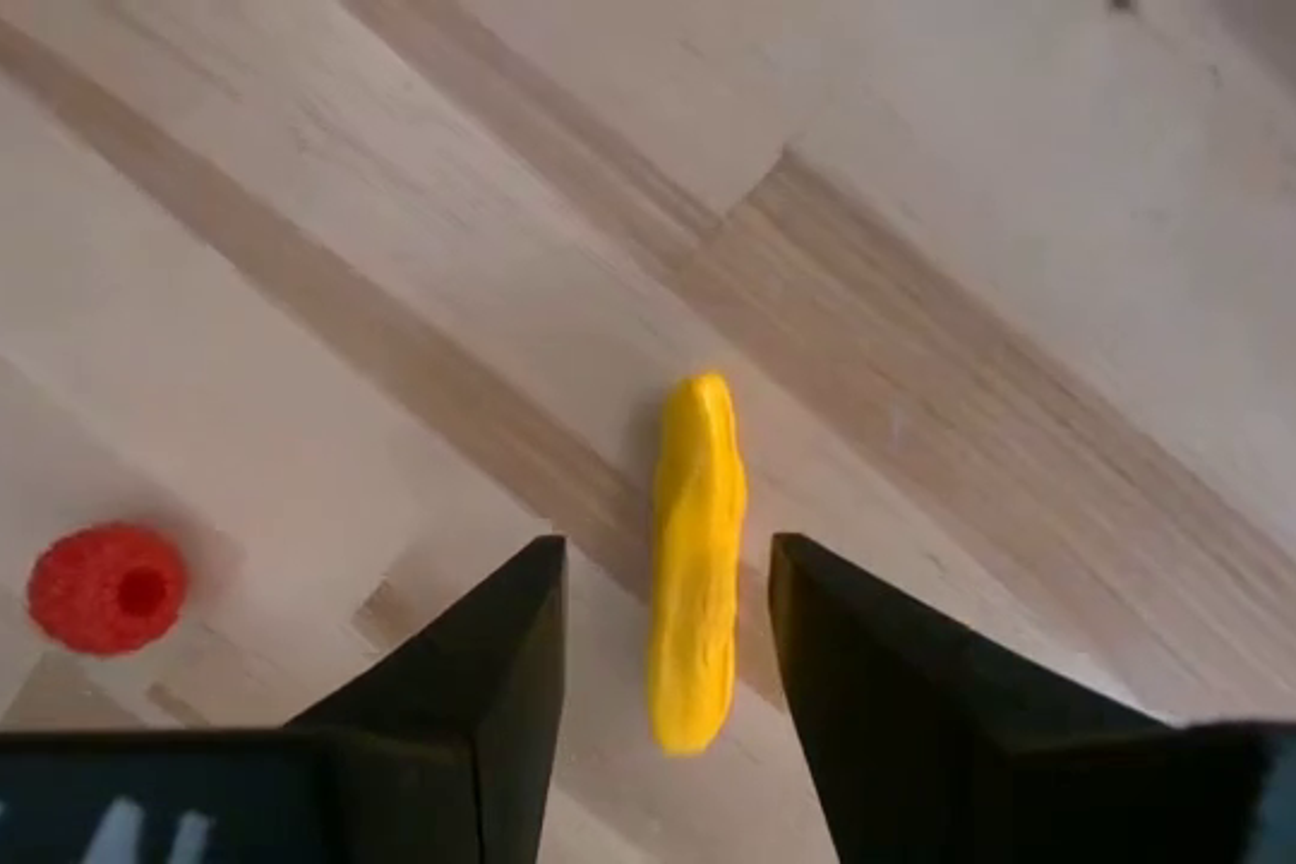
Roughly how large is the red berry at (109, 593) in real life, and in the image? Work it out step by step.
Real span ≈ 2.3 cm
Opposite edges: (109, 522), (109, 656)
Span in pixels = 656 − 522 = 134 px
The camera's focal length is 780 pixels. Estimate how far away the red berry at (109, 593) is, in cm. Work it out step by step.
Distance = focal length × real span ÷ span in pixels = 780 × 2.3 ÷ 134 = 13.4 cm
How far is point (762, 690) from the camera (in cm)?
13.8
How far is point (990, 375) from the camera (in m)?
0.115
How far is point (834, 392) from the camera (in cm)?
11.9
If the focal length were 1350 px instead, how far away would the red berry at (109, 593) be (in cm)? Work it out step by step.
Distance = focal length × real span ÷ span in pixels = 1350 × 2.3 ÷ 134 = 23.2 cm
